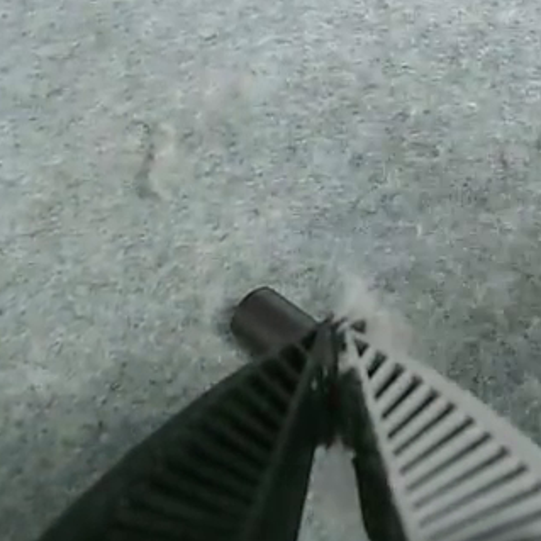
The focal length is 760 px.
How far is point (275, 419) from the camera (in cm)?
10.4
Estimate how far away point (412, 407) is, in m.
0.105
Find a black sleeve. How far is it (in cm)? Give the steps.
Pixel: (272, 317)
Opposite edges: (244, 349), (290, 302)
Apparent size = sqrt((290 - 244)^2 + (349 - 302)^2) = 66 px
True size ≈ 1.9 cm
Depth = focal length * true size / apparent size = 760 * 1.9 / 66 = 21.9 cm
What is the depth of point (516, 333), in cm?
22.4
